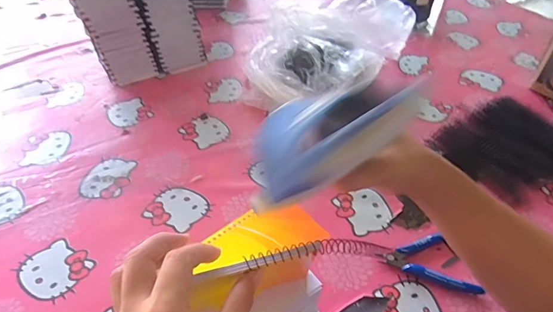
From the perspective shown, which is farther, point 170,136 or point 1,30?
point 1,30

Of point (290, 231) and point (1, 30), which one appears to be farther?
point (1, 30)

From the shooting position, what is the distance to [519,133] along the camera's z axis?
60.3cm

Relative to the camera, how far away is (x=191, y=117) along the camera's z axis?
67.6 cm

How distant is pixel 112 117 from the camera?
0.676 metres

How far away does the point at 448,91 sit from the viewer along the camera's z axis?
712 mm

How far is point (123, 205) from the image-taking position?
1.745ft

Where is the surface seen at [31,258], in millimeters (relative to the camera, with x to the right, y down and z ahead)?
(-311, 131, 473)

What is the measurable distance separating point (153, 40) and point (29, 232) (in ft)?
1.322

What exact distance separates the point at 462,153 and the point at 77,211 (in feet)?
1.934

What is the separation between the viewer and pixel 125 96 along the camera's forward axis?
72.2 centimetres

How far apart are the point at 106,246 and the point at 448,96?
0.637 metres

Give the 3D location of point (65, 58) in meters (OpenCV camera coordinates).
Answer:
(-0.455, -0.210, 0.824)

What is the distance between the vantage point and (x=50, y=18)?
0.976 m

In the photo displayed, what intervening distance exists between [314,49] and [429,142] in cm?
26.9

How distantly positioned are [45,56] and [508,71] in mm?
992

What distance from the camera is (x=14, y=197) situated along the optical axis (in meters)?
0.546

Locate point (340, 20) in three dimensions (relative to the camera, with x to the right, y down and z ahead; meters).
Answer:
(0.109, -0.229, 0.637)

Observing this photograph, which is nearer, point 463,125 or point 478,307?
point 478,307

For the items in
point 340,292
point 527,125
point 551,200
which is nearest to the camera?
point 340,292

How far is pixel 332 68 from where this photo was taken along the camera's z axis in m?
0.686

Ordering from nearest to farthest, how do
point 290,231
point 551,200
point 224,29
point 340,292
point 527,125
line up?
1. point 290,231
2. point 340,292
3. point 551,200
4. point 527,125
5. point 224,29

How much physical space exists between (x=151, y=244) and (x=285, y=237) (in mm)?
155
